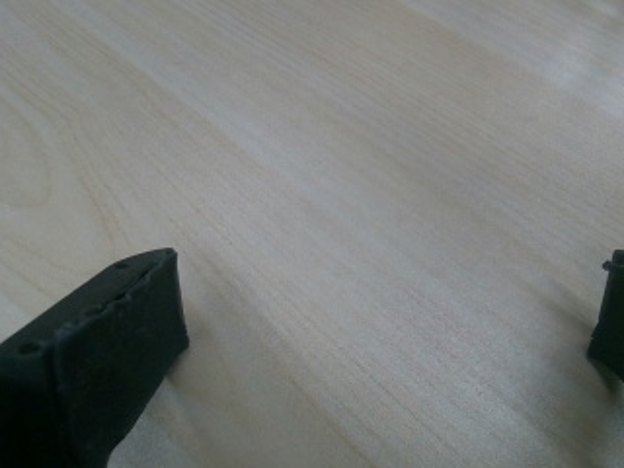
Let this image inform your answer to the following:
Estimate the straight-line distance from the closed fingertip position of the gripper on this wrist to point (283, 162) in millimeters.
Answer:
41

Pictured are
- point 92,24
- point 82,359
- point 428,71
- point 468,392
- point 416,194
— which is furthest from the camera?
point 92,24

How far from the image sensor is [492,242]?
10.7cm

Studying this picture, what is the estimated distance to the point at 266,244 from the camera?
0.369 feet

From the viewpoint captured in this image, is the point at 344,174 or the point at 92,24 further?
the point at 92,24

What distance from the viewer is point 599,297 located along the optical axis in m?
0.099

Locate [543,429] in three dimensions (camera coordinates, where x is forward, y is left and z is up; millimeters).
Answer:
(87, -50, -43)

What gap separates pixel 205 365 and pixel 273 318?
0.061 feet

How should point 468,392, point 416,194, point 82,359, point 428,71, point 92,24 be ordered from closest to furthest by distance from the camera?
point 82,359, point 468,392, point 416,194, point 428,71, point 92,24

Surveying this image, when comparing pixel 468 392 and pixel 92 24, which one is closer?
pixel 468 392

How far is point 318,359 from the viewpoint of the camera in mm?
98

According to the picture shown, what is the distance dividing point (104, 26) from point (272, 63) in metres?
0.064

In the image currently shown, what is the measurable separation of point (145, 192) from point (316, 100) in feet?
0.190

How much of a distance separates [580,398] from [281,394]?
6.7cm

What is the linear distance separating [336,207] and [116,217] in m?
0.060

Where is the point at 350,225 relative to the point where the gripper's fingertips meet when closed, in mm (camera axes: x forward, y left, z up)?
(2, 8, 11)

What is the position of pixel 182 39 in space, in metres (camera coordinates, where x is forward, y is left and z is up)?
(0.150, 0.044, 0.067)

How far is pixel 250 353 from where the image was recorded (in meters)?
0.100

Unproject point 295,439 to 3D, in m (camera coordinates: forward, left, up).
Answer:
(0.091, 0.003, -0.044)

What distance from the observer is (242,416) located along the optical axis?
9.4 cm

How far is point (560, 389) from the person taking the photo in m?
0.091

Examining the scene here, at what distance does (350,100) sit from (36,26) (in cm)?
11.8

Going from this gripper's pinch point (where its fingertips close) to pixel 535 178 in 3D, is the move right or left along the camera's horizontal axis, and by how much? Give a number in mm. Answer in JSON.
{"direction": "right", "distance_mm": 45}

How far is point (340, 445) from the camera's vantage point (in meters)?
0.090

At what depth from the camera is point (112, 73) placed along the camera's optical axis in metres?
0.145

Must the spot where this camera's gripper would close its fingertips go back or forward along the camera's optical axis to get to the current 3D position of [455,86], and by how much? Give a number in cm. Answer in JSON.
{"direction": "forward", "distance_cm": 2.1}
